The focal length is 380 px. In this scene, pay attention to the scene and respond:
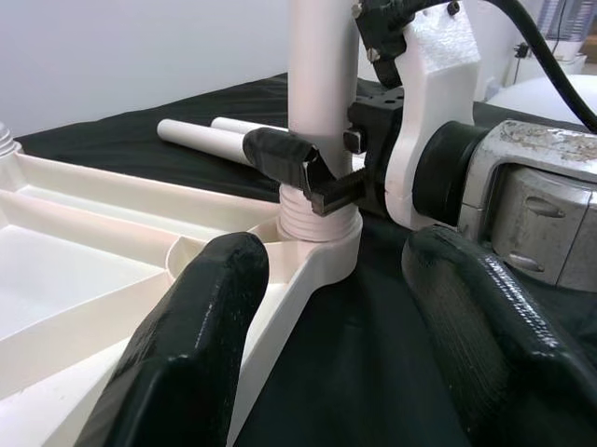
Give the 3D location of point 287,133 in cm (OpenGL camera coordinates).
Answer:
(-0.6, 4.8, -20.3)

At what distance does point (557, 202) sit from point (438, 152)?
1.90 inches

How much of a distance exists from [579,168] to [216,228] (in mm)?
231

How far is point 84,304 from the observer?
0.191 metres

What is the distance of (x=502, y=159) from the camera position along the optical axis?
5.22 inches

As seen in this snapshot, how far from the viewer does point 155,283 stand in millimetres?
212

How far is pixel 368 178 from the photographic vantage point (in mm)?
190

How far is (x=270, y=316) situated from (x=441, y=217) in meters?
0.093

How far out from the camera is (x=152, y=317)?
2.57 inches

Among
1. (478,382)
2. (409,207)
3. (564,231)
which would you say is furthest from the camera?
(409,207)

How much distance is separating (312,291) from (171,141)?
0.313m

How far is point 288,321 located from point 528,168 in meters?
0.136

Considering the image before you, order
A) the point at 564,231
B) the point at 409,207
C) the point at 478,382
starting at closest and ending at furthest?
the point at 478,382
the point at 564,231
the point at 409,207

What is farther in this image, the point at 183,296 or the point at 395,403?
the point at 395,403

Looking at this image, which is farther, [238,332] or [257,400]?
[257,400]

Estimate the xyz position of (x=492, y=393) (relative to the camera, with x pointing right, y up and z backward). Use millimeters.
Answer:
(32, -28, -62)

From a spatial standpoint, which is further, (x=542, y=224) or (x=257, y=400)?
(x=257, y=400)

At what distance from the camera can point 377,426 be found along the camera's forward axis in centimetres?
17.3

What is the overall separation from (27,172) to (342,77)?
30.8 cm

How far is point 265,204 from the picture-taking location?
26.8 centimetres

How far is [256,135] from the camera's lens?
0.707 feet

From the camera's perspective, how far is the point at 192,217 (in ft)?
0.973

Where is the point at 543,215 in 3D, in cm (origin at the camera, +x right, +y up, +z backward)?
(8.0, 0.3, -12.4)
